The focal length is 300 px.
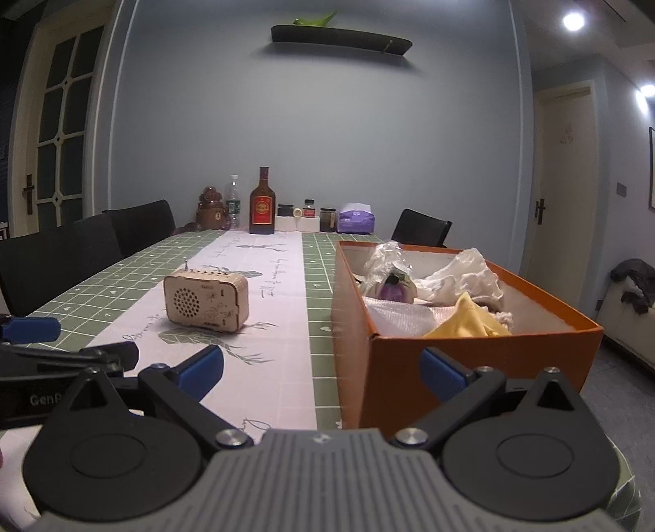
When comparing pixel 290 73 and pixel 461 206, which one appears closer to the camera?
pixel 290 73

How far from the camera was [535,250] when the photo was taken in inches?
95.70

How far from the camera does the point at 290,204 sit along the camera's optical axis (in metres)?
1.28

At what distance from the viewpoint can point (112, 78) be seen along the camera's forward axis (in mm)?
1009

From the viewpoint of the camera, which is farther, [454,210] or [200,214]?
[454,210]

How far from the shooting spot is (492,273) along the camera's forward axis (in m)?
0.36

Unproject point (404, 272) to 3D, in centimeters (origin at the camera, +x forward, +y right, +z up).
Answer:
(34.4, 9.4, 0.4)

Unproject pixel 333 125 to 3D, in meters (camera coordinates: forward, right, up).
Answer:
(1.208, 0.048, 0.644)

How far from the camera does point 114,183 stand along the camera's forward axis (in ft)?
3.87

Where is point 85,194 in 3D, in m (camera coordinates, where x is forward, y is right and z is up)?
(1.166, -1.194, 0.411)

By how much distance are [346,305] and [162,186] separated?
126.1cm

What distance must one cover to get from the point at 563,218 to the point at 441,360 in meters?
2.83

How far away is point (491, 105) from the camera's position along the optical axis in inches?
47.66

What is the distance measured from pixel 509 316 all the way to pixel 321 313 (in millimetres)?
282

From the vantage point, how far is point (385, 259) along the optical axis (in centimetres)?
39.1

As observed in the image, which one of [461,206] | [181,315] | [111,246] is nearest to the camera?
[181,315]

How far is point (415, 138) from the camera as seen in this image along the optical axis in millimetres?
1247

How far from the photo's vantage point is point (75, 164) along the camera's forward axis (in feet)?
3.97

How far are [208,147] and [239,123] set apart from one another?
0.542 ft

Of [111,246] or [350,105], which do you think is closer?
[111,246]

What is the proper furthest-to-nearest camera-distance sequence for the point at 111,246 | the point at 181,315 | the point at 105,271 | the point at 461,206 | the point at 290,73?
the point at 461,206 > the point at 290,73 > the point at 111,246 > the point at 105,271 > the point at 181,315

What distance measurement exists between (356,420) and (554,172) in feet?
9.91

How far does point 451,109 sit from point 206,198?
3.886 feet
